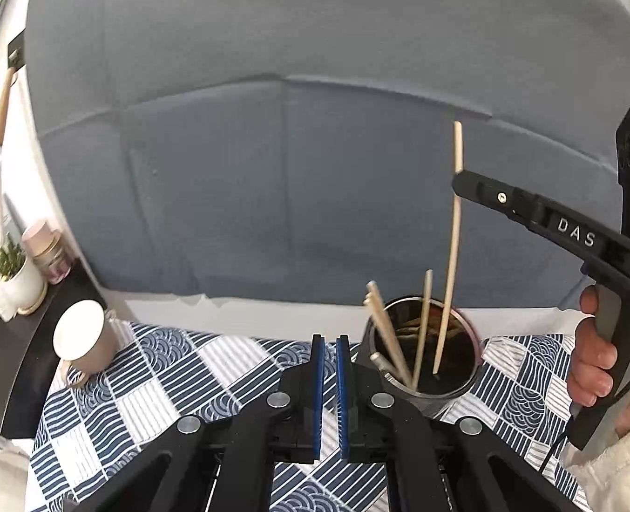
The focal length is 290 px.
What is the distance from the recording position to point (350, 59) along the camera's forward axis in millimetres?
211

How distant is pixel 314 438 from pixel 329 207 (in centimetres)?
27.1

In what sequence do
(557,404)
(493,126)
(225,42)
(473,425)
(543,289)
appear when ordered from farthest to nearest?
(543,289) → (557,404) → (493,126) → (225,42) → (473,425)

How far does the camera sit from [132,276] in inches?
16.06

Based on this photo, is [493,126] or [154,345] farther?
[154,345]

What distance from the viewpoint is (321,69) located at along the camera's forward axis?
0.218m

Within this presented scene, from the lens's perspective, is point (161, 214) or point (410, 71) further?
point (161, 214)

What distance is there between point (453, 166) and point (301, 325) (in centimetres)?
30.5

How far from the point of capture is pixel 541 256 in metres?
0.344

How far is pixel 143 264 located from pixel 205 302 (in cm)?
11.9

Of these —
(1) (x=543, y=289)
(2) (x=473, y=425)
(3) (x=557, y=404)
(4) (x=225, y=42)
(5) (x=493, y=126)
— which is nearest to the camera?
(2) (x=473, y=425)

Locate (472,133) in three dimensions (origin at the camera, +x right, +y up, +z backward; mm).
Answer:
(160, 129, -244)

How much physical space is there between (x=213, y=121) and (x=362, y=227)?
20.3 centimetres

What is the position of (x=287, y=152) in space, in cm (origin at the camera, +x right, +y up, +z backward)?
(-2.7, 10.4, -27.4)

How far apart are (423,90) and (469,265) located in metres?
0.250

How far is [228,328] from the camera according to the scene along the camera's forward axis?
42.1cm

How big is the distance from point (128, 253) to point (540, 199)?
1.565ft

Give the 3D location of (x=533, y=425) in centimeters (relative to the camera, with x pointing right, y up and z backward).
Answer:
(32.1, -24.5, -27.4)

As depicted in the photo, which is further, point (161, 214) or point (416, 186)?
point (161, 214)

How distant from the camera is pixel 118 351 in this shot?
1.121 feet

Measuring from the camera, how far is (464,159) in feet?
0.865

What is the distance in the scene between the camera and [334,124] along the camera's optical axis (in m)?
0.253

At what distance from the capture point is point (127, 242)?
1.181 feet
